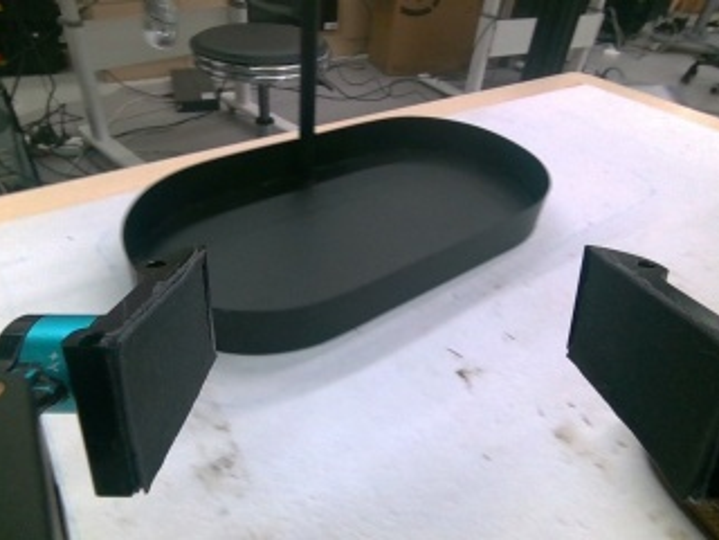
What's the depth of the tray at (342, 239) in this frame, in centimeters? ~31.7 centimeters
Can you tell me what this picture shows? A robot gripper's two black fingers face a black oval tray on a white-covered table, with a round stool, cables and a cardboard box on the floor behind.
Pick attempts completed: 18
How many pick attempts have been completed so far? So far, 18 pick attempts have been completed.
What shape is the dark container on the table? A long oval with rounded ends
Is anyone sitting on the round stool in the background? No, it's empty
How far is the tray at (342, 239) from point (102, 295), in centimeters? ~14.4 centimeters
